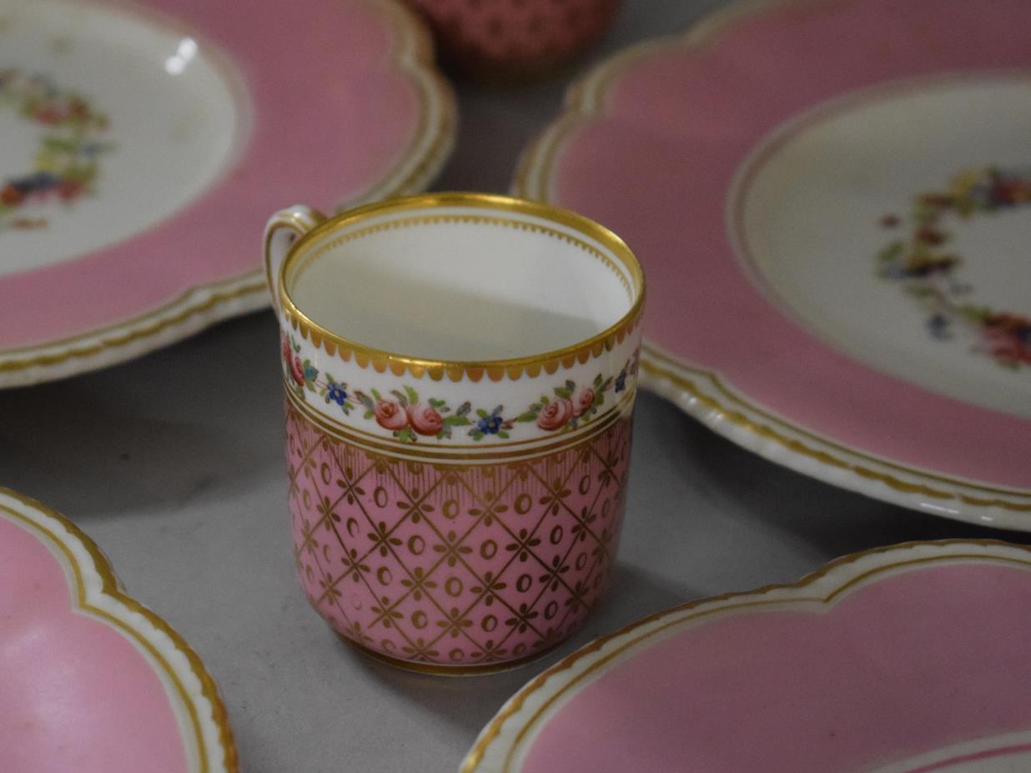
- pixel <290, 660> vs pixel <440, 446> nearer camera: Pixel <440, 446>.
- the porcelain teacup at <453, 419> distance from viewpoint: 319 millimetres.
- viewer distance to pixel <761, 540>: 400 millimetres.
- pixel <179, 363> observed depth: 453 millimetres.
